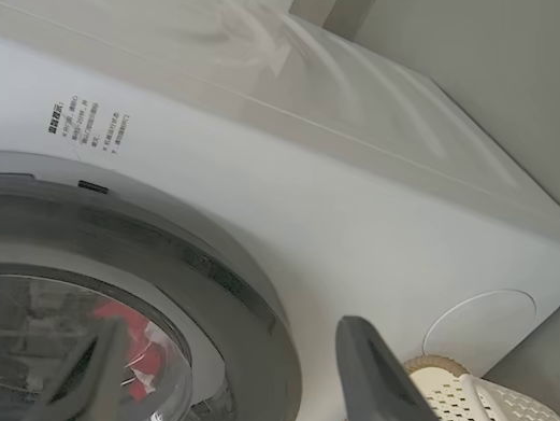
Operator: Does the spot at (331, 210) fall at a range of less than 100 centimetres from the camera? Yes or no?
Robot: yes
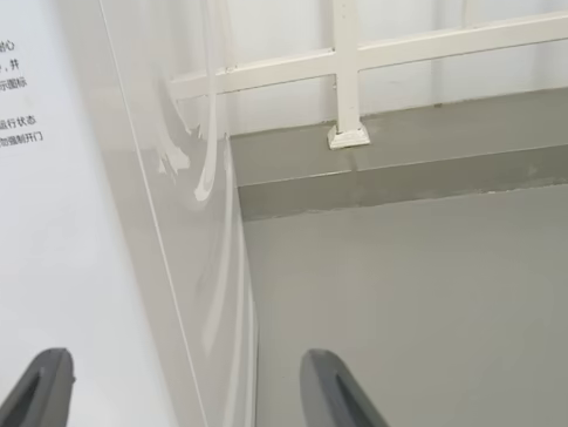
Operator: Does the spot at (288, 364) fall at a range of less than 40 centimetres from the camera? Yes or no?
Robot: no
